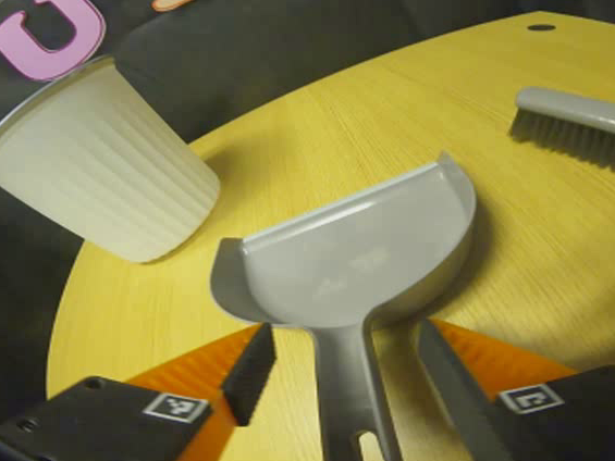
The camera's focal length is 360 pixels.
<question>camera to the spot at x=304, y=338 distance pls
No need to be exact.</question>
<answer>Depth: 22 cm.</answer>
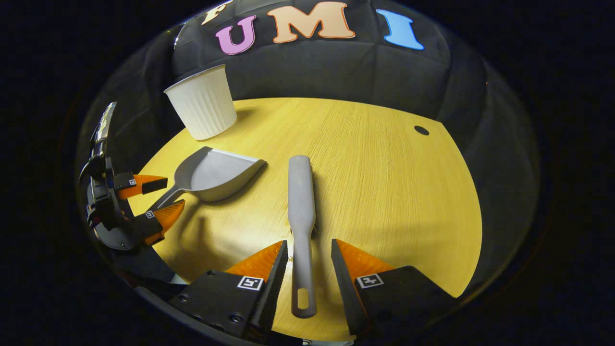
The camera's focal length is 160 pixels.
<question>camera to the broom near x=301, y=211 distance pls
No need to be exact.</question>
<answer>Depth: 16 cm.</answer>
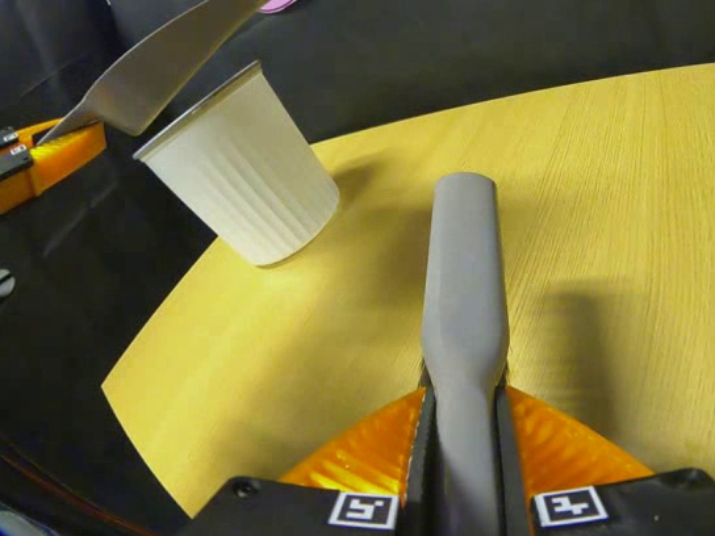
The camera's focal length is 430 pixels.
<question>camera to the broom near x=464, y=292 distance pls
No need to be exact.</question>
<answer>Depth: 15 cm.</answer>
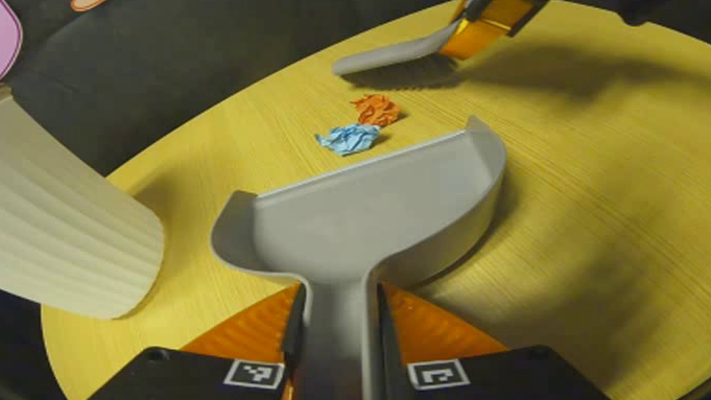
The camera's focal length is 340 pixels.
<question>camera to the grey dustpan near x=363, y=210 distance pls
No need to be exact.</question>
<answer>Depth: 24 cm.</answer>
